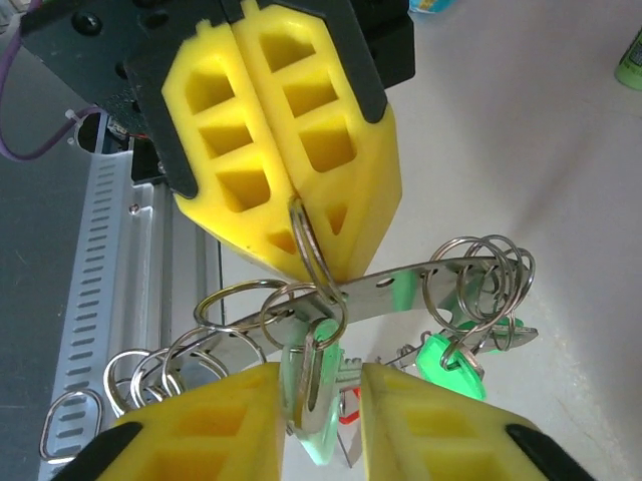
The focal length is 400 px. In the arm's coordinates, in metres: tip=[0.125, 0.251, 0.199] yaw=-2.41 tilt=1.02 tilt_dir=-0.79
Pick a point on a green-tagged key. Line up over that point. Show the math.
Green-tagged key: at (312, 397)
Going straight down, the gripper lands at: (324, 381)
Gap right in the picture ≈ -0.003 m
Gap up in the picture ≈ -0.004 m
Picture right, in the arm's axes = (cos(yaw), sin(yaw)) = (cos(-2.41), sin(-2.41)) = (-0.744, -0.668)
Picture up, in the arm's axes = (-sin(yaw), cos(yaw)) = (0.668, -0.744)
Move = gap right · picture right + gap up · picture up = -0.003 · (-0.744, -0.668) + (-0.004) · (0.668, -0.744) = (0.000, 0.005) m
Goal = tip + move = (0.125, 0.251) + (0.000, 0.005) = (0.125, 0.256) m
Length of the move = √(0.000² + 0.005²) = 0.005 m
Lined up to begin with (within 0.02 m)? 0.005 < 0.02, so yes
